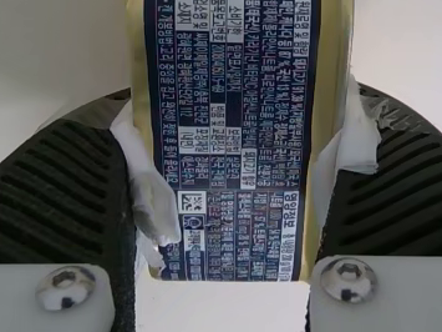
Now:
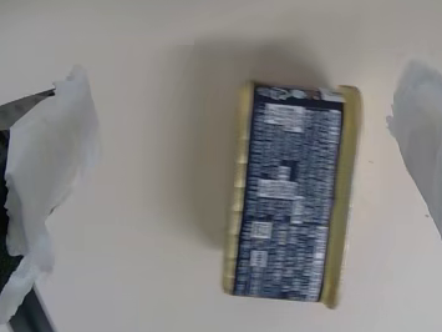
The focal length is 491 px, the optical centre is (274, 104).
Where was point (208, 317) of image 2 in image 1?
hidden
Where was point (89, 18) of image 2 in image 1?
out of view
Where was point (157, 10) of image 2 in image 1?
out of view
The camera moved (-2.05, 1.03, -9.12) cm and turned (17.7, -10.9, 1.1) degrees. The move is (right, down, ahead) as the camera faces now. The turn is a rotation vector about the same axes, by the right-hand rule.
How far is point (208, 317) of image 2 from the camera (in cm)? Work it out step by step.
Match in image 1: hidden, so can't triangulate
Depth ≈ 25.8 cm
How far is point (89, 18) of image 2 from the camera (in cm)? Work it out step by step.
Match in image 1: out of view, so can't triangulate
Depth ≈ 22.8 cm
